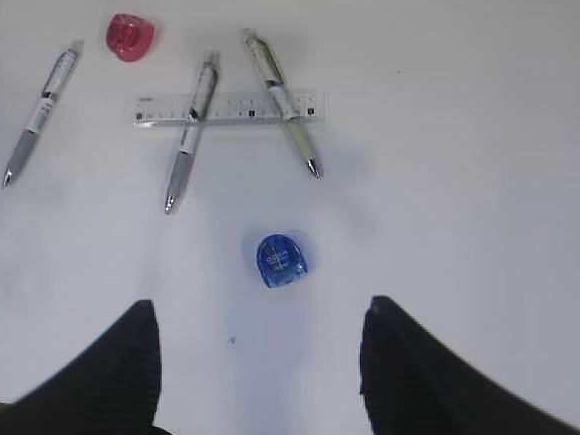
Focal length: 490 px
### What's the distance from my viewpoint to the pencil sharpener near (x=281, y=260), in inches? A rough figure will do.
15 inches

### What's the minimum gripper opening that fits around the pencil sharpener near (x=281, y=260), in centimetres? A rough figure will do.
4 centimetres

